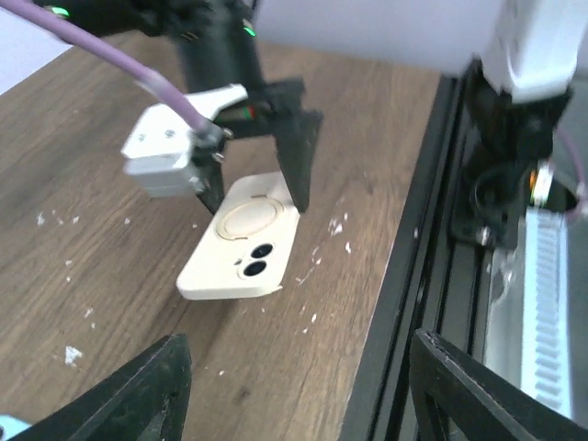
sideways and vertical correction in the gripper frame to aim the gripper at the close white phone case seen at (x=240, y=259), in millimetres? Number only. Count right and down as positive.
(-40, 55)
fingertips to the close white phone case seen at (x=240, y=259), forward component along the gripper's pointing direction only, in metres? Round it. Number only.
0.14
